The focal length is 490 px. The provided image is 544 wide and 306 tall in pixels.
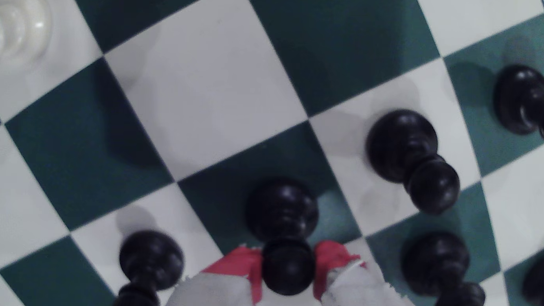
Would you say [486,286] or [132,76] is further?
[486,286]

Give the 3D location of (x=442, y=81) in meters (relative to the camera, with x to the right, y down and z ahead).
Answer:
(0.042, -0.018, 0.112)

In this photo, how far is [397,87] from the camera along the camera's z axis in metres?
0.112

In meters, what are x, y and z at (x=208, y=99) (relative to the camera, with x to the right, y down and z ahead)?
(-0.015, -0.012, 0.112)

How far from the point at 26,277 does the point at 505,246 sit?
150 mm

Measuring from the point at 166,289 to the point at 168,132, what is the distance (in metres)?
0.047

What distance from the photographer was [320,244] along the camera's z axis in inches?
4.32

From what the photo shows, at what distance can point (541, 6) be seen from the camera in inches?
4.09

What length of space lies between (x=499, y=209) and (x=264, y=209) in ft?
0.224

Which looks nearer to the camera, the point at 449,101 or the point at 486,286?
the point at 449,101

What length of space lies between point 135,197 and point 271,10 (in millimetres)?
58

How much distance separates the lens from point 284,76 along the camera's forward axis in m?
0.110

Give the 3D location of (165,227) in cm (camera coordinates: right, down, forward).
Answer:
(-2.8, 1.9, 12.4)

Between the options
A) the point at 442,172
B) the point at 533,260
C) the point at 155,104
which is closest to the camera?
the point at 442,172

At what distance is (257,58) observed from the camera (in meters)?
0.109

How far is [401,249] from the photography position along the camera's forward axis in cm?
12.9

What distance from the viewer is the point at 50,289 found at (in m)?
0.132

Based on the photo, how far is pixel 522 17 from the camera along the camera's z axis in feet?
0.346

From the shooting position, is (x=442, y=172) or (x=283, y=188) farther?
(x=283, y=188)

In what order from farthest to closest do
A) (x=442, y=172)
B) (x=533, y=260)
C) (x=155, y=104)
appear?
1. (x=533, y=260)
2. (x=155, y=104)
3. (x=442, y=172)

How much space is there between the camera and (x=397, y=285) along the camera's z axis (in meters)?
0.134

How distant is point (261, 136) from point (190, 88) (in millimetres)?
20

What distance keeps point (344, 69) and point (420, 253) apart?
0.178ft
